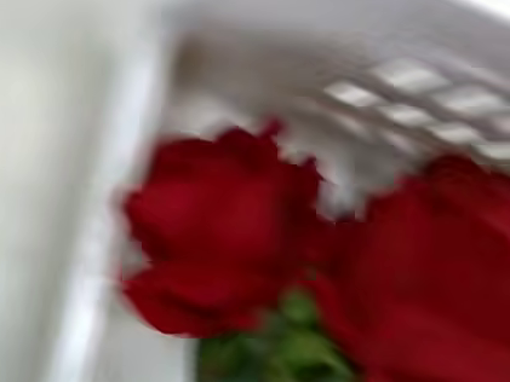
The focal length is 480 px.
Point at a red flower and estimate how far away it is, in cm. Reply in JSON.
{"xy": [218, 235], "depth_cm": 15.3}
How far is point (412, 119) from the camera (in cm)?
18.7
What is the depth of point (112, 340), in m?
0.233
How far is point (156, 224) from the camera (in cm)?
14.9
